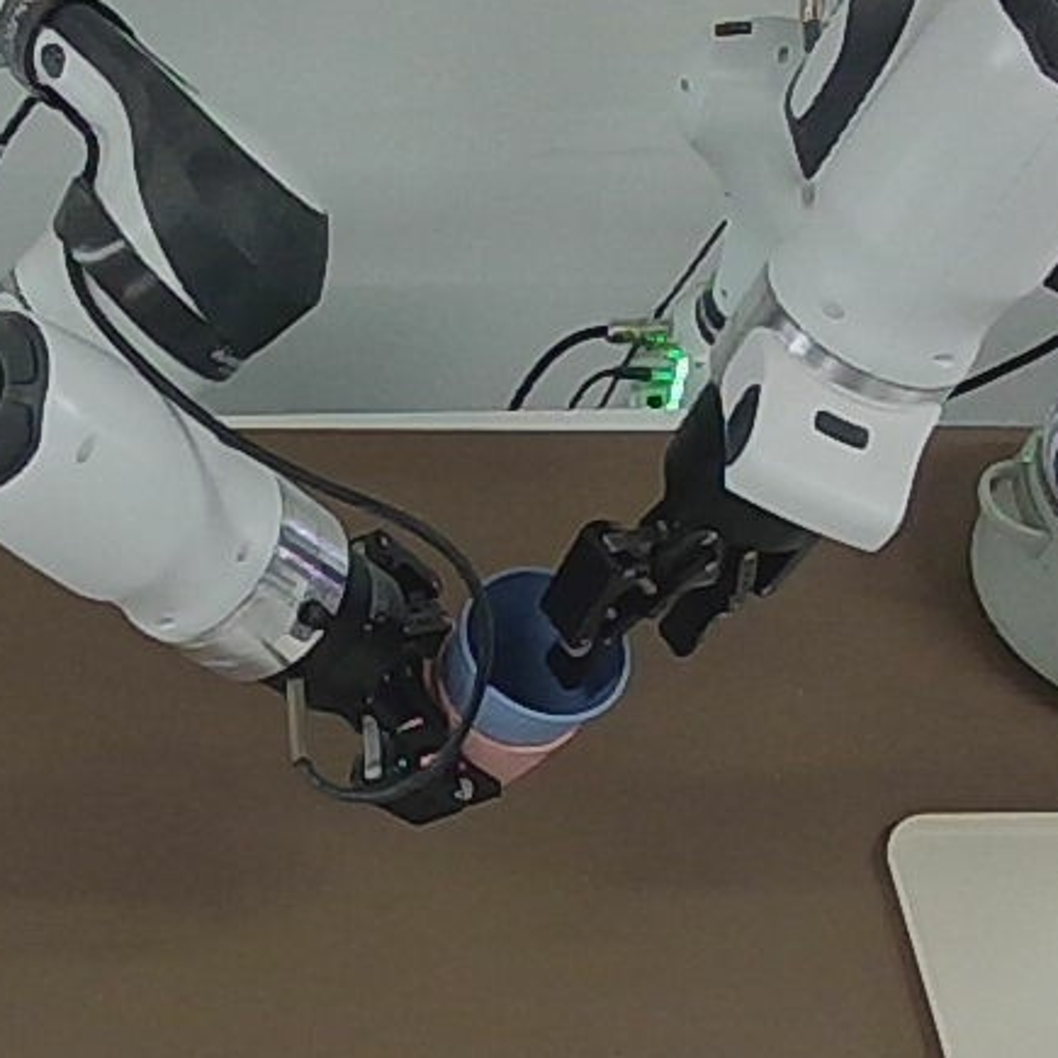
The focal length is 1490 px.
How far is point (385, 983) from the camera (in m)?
0.951
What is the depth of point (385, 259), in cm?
188.4
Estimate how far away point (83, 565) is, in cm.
57.4
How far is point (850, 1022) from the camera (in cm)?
94.2
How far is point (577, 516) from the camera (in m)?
1.202
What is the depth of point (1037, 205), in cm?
49.3
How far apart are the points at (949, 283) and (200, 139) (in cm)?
28.3
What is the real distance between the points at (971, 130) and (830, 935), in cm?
60.7
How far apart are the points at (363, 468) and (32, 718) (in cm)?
35.2
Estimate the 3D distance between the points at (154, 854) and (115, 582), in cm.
44.7
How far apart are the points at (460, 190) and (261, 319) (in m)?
1.297
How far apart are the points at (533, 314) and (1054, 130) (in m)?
1.513
